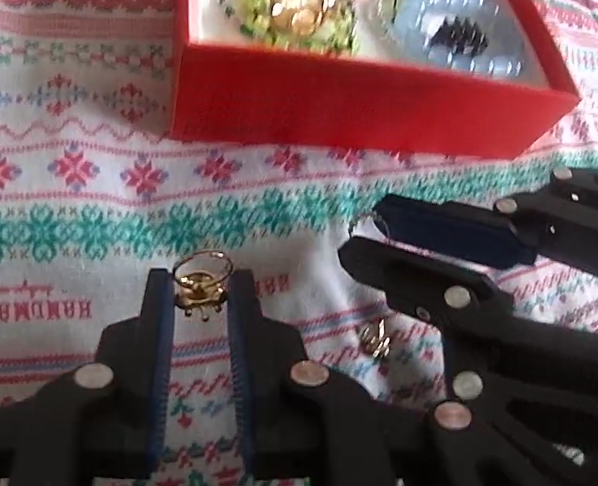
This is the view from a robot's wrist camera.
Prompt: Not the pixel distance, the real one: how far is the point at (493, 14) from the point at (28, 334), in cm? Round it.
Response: 25 centimetres

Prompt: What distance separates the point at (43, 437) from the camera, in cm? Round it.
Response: 6 centimetres

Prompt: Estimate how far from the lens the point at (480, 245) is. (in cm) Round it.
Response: 15 centimetres

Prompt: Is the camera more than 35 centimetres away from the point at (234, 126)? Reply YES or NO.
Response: NO

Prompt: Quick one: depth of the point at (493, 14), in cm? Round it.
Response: 21 centimetres

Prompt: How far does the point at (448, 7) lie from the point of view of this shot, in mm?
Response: 194 millimetres

